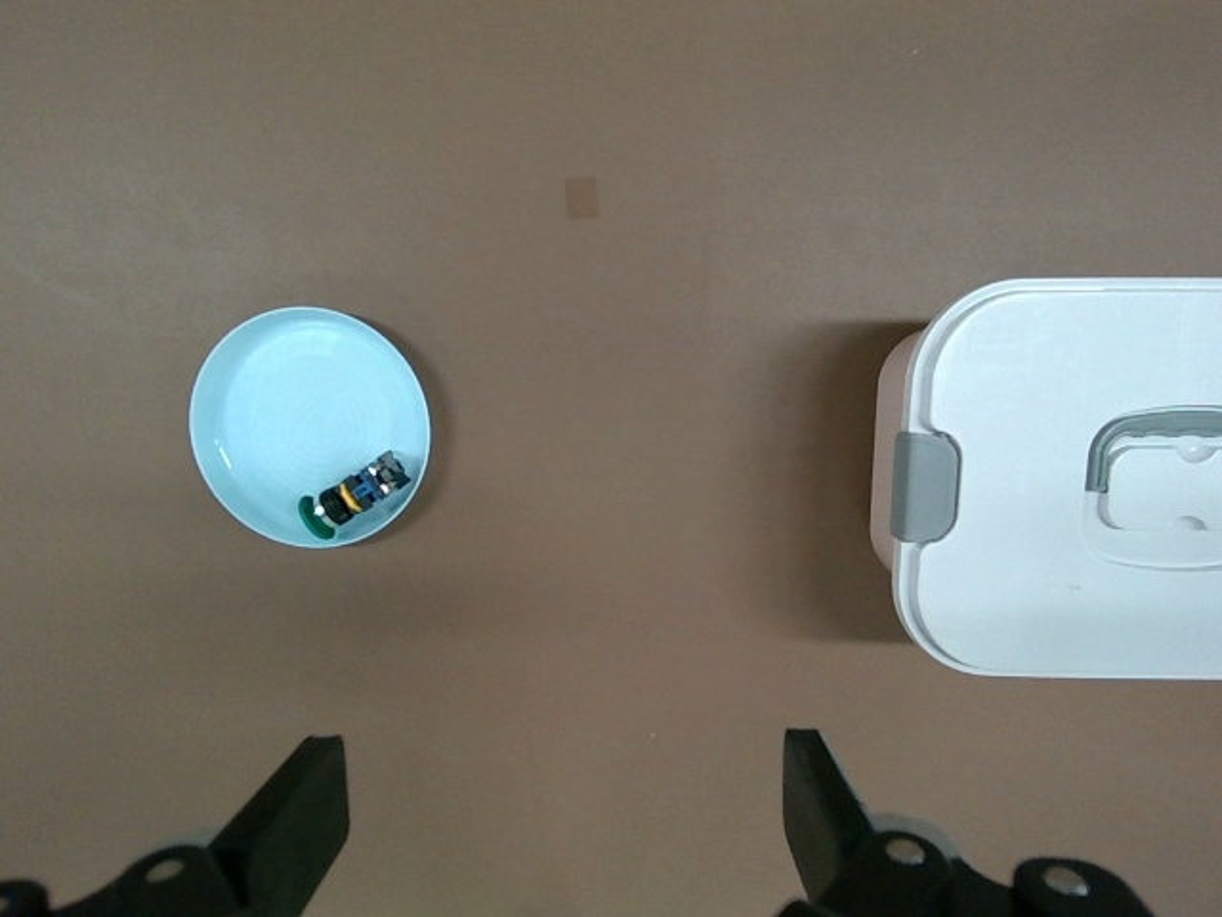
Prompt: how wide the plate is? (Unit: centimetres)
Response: 18.8 centimetres

